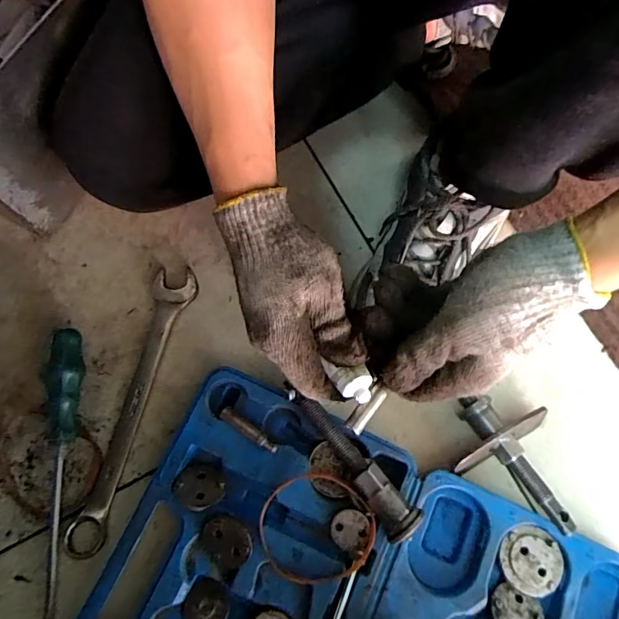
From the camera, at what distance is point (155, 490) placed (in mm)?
372

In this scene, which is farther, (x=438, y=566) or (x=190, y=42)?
(x=438, y=566)

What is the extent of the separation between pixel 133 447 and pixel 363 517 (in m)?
0.205

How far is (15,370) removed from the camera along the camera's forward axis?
41.7cm

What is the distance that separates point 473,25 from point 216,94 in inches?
13.64

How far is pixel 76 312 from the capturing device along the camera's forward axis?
437 millimetres

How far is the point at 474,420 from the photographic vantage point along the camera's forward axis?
1.271ft

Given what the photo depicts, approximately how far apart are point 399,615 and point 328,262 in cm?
27.7

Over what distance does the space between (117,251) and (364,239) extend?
24.7 cm

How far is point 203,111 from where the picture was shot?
11.71 inches

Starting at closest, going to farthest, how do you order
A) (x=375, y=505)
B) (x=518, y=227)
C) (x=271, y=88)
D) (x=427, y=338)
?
(x=427, y=338) → (x=271, y=88) → (x=375, y=505) → (x=518, y=227)

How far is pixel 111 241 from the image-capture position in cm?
45.8

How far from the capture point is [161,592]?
1.140 feet

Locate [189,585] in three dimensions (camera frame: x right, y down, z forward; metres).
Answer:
(-0.093, 0.215, 0.357)

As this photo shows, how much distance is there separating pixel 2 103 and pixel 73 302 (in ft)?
0.581

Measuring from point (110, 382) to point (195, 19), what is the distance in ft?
0.990

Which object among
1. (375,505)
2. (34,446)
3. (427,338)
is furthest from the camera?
(34,446)

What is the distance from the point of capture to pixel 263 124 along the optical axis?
309mm

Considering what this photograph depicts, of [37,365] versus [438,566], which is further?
[37,365]

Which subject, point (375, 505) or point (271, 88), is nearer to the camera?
point (271, 88)

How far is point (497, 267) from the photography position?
0.266 meters

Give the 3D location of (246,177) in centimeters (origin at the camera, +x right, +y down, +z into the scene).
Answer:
(-4.0, -8.5, 29.6)

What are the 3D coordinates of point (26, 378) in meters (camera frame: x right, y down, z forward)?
(-0.257, 0.062, 0.416)
